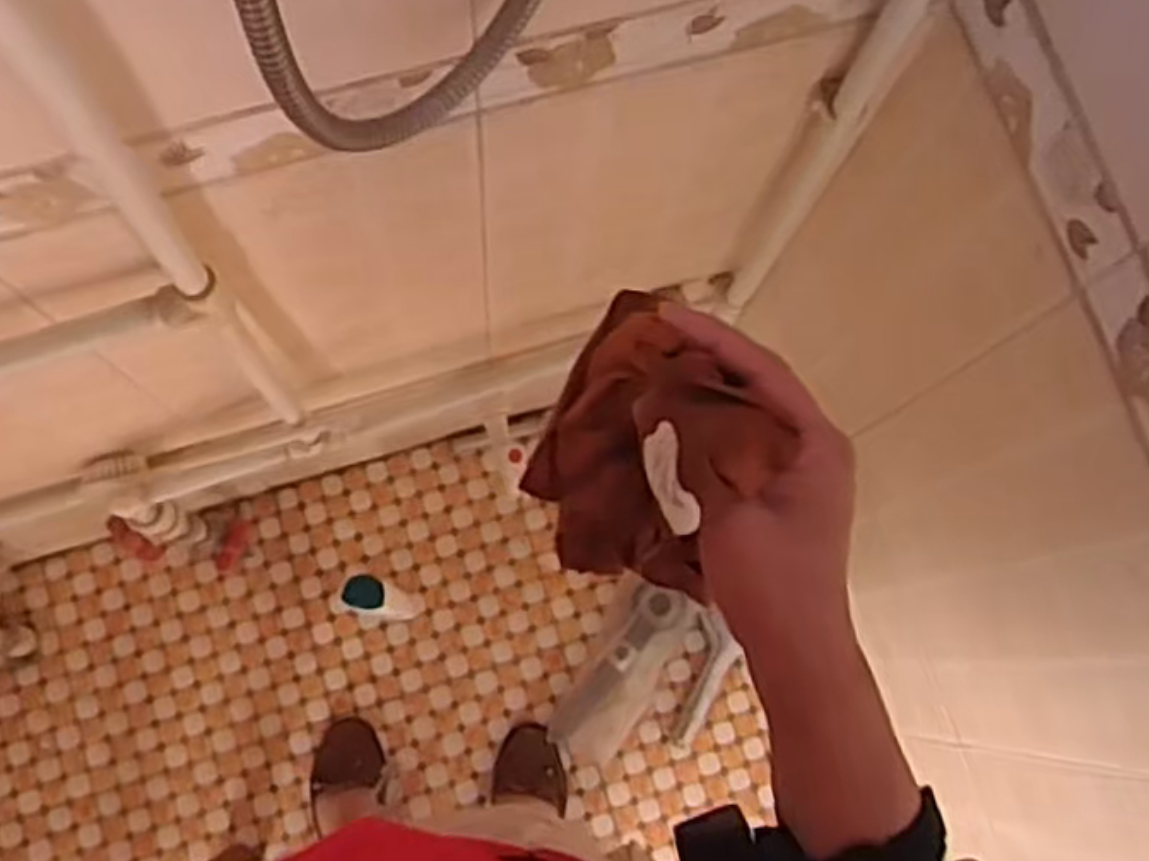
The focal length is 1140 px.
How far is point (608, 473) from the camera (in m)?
0.392
